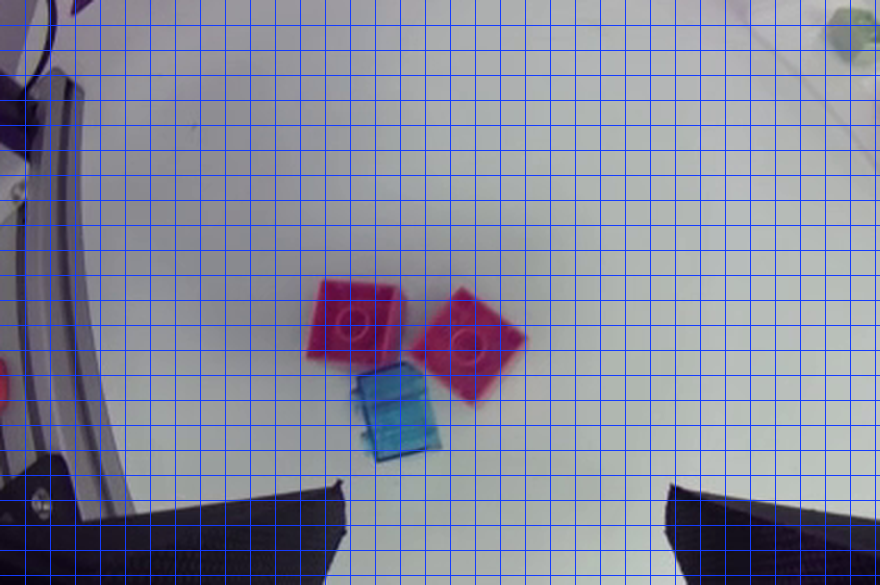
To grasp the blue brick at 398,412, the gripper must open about 1 in.
